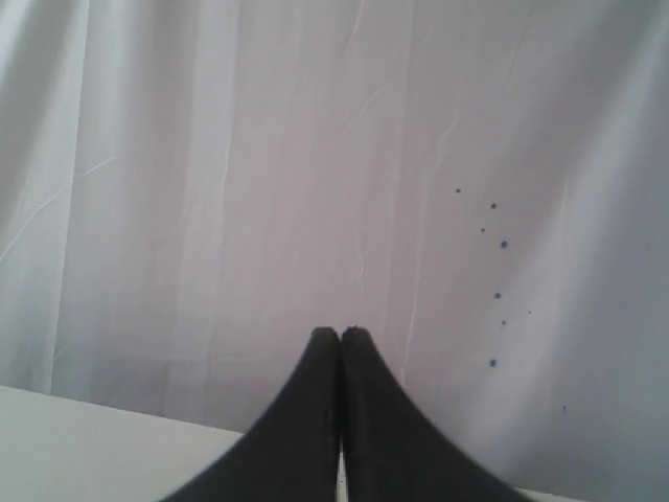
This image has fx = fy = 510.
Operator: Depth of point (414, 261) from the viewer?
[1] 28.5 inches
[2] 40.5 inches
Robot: 1
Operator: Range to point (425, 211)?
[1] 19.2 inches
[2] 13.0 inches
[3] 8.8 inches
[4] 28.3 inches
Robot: 4
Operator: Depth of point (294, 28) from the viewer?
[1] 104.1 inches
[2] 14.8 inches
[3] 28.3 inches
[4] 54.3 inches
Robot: 3
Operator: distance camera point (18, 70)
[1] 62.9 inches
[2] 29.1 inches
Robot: 2
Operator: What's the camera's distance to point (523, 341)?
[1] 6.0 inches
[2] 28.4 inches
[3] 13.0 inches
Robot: 2
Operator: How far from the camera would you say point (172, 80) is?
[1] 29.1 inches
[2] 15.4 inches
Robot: 1
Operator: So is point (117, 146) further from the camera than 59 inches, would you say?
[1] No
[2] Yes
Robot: 1
